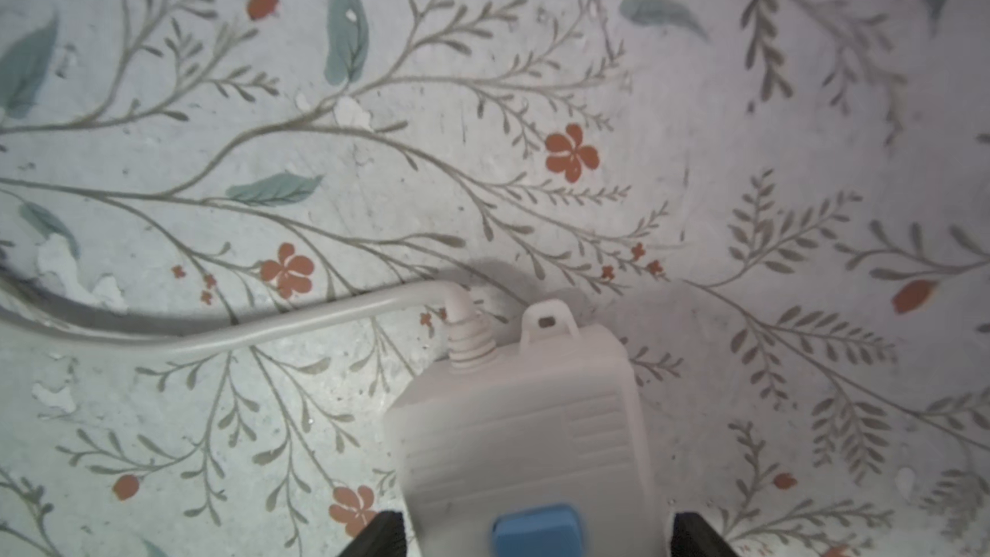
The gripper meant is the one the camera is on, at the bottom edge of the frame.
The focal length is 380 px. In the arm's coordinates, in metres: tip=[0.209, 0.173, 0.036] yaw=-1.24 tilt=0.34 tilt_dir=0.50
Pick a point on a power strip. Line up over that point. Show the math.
Power strip: pixel (522, 445)
Spot straight below the gripper: (540, 537)
Offset right in the image ≈ -0.004 m
Offset up in the image ≈ 0.027 m
Image right, in the arm's axes = (cos(yaw), sin(yaw)) = (cos(-1.24), sin(-1.24)) = (0.325, -0.946)
Image up, in the arm's axes = (-sin(yaw), cos(yaw)) = (0.946, 0.325)
Move = offset right × image right + offset up × image up = -0.004 × (0.325, -0.946) + 0.027 × (0.946, 0.325) = (0.024, 0.013) m
New position = tip + move = (0.209, 0.173) + (0.024, 0.013) = (0.233, 0.186) m
Distance to move = √(0.024² + 0.013²) = 0.027 m
Lined up to begin with (within 0.02 m)? 0.027 ≥ 0.02, so no
